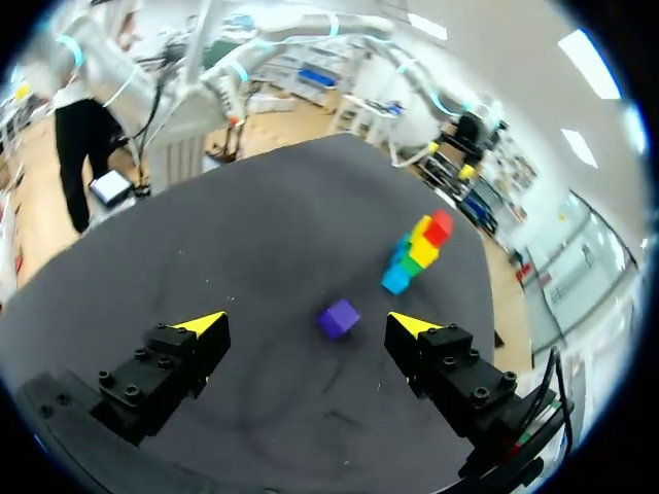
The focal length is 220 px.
the purple cube located at (338, 318) depth estimate: 214 millimetres
farther target (the surface at (450, 199), the surface at (394, 351)): the surface at (450, 199)
the surface at (481, 245) camera distance: 617 millimetres
